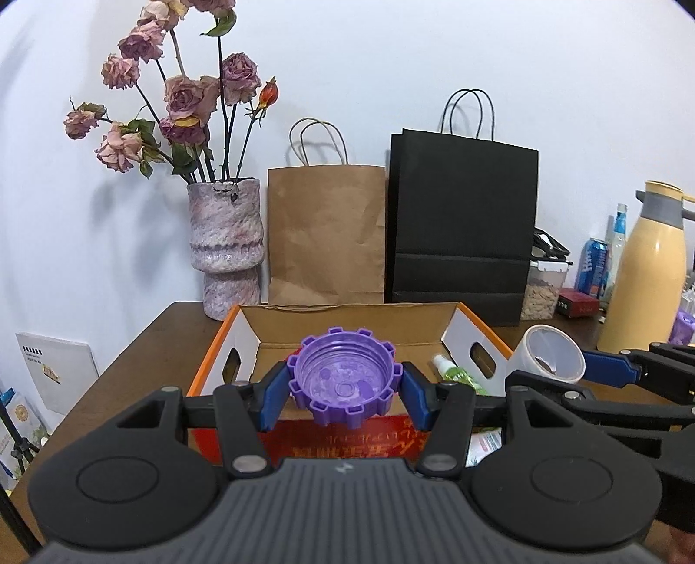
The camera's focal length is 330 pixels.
Does the purple gear-edged lid seen at (346, 375) measure less than 7.9 cm from side to side? Yes or no?
yes
Which one's nearer, the purple gear-edged lid seen at (346, 375) or the black paper bag seen at (461, 196)?
purple gear-edged lid
